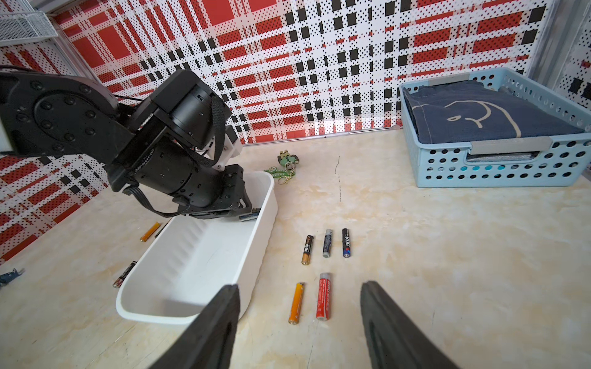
How far is the spot at <214, 213> to the spot at <466, 320>? Use mm. A rough figure will do. Spell it out.
three hundred twenty-three millimetres
Seen from the camera, which is farther off, the spot at <305, 244> or the spot at <190, 141>?
the spot at <305, 244>
For this image, is the spot at <524, 213> less than 100 millimetres away from the camera?
no
From this vantage point, how far off is the spot at <484, 144>? Use mm. A rough figure will do. Spell it out.
two hundred seventy-two millimetres
what depth is the spot at <466, 320> at
Use mm. A rough figure will do. Spell it out.
two hundred seven millimetres
What distance is the spot at <326, 141> from the camera at? Use mm. A rough figure will do. Spell it out.
five hundred sixty millimetres
